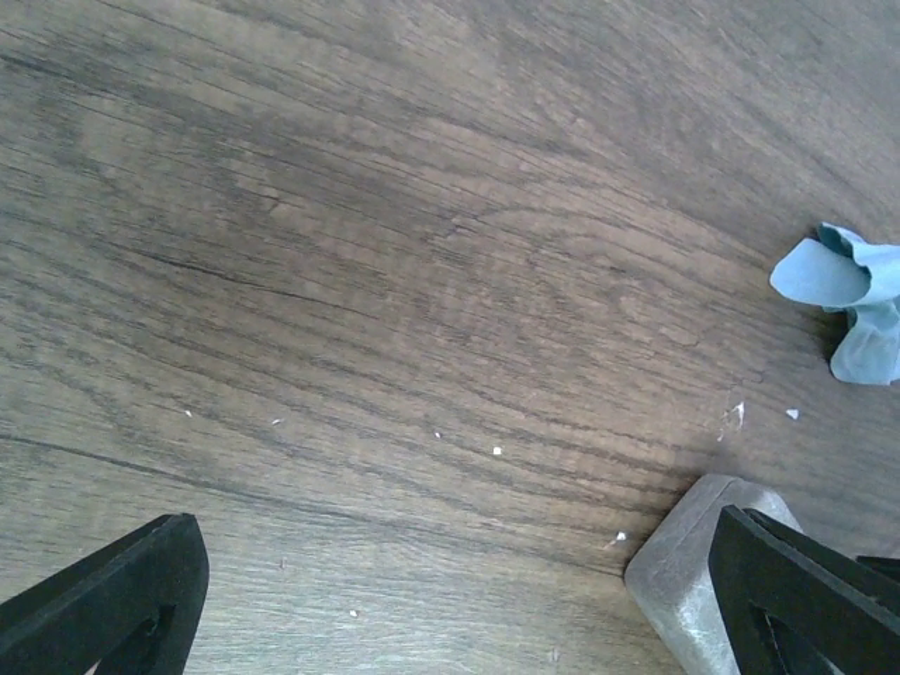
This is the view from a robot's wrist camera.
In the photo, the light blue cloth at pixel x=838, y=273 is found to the right of the gripper.
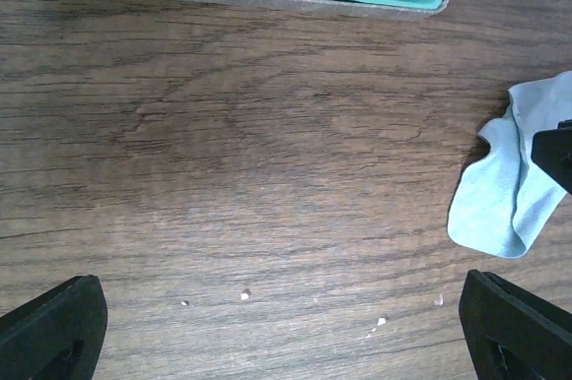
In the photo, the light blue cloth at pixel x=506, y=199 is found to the right of the gripper.
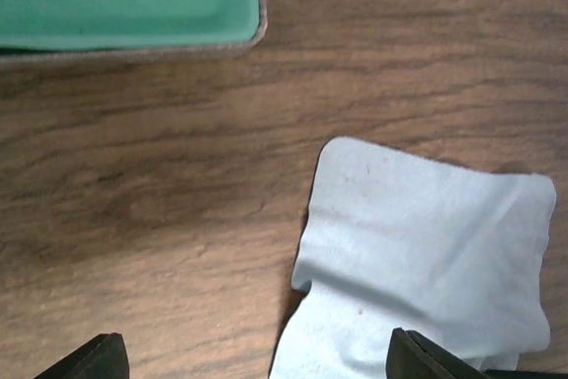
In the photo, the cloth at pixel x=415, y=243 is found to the right of the gripper.
